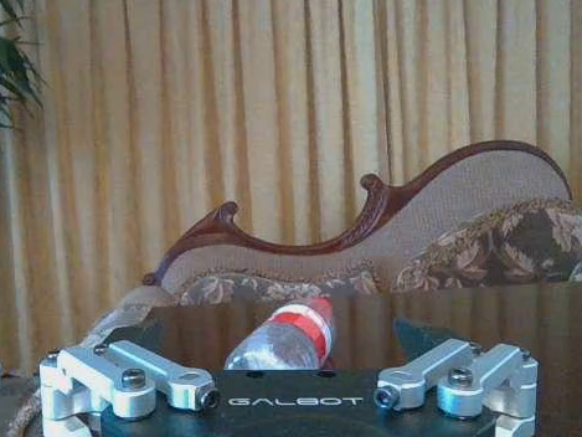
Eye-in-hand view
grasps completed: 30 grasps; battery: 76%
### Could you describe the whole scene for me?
A robot gripper with silver metal linkages is at the bottom of the view, with a clear bottle with a red and white band lying just beyond it. Behind that is an ornate sofa with a curved dark wood frame and floral fabric, in front of long beige curtains. Some green leaves show at the upper left.

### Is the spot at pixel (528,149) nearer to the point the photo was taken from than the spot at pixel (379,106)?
Yes

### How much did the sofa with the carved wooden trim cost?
The photo can't show its price.

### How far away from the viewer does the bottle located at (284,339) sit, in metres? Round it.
0.4 m

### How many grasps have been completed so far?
30 grasps

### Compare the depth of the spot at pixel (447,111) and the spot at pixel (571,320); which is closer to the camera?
The spot at pixel (571,320)

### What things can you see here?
I can see a bottle, an ornate sofa, curtains, some green leaves and a robot gripper.

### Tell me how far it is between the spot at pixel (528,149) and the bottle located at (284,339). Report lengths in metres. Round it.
1.9 m

